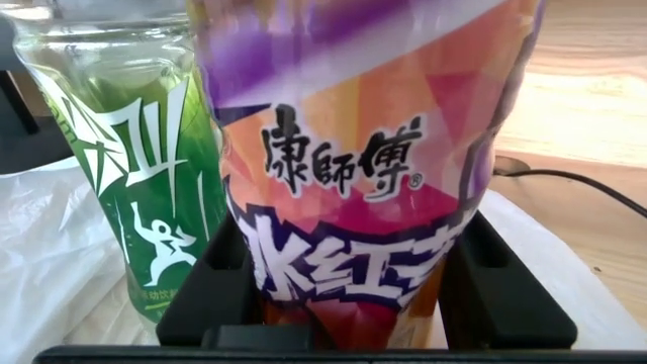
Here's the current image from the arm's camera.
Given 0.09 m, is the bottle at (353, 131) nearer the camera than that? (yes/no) Yes
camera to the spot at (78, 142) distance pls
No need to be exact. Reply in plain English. The spot at (78, 142) sits 0.13 m from the camera.
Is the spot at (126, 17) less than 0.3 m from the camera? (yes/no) Yes
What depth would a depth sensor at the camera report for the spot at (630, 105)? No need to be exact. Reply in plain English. The distance between the lens and the spot at (630, 105) is 0.32 m.
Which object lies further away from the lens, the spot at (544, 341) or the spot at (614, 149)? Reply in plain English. Of the spot at (544, 341) and the spot at (614, 149), the one farther from the camera is the spot at (614, 149).
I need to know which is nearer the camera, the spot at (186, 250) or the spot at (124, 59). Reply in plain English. Of the spot at (124, 59) and the spot at (186, 250), the one nearer the lens is the spot at (124, 59).
